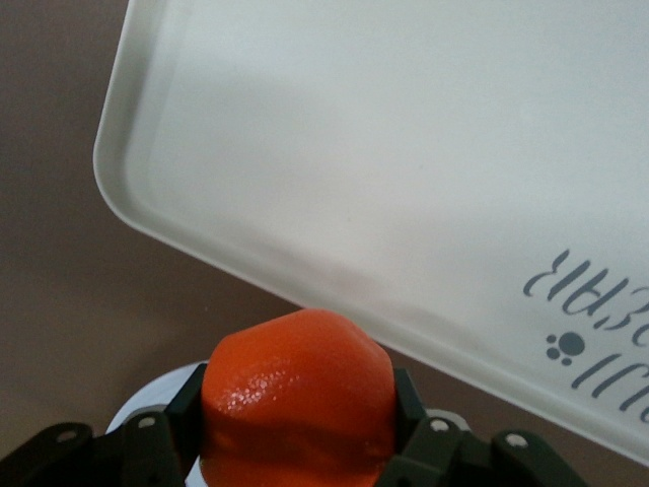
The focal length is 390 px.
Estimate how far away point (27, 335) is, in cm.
25.5
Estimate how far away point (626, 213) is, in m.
0.18
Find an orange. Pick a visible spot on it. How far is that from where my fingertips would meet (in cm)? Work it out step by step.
Where the fingertips would meet: at (303, 396), depth: about 16.4 cm
Orange: at (298, 398), depth: about 12.2 cm
Forward = object depth - fingertip depth = 12.2 - 16.4 = -4.2 cm
Right of the fingertips: about 0.1 cm
Down from the fingertips: about -1.5 cm
Distance = sqrt(forward^2 + right^2 + down^2) = sqrt((-4.2)^2 + 0.1^2 + (-1.5)^2) = 4.5 cm
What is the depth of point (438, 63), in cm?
17.9
